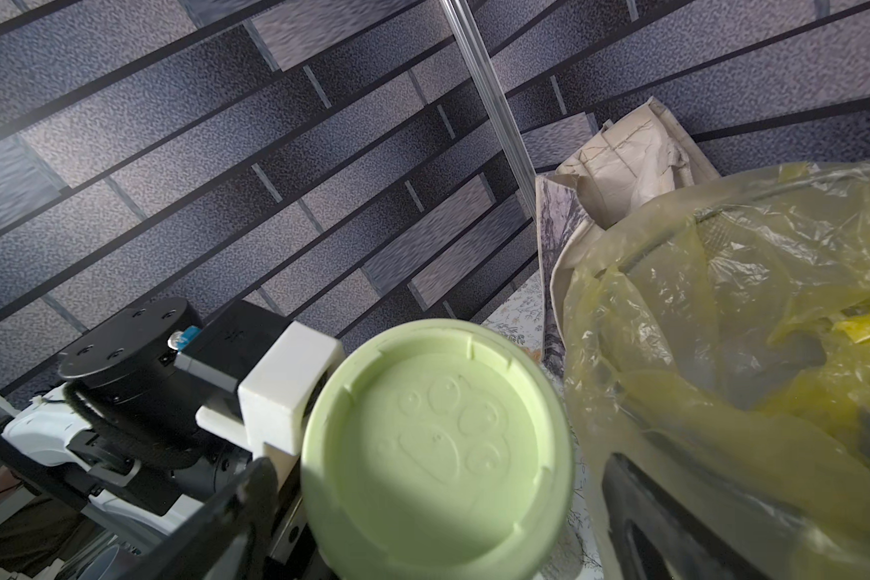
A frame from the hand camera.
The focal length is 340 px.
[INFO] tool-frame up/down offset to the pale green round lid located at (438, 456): 5 mm up.
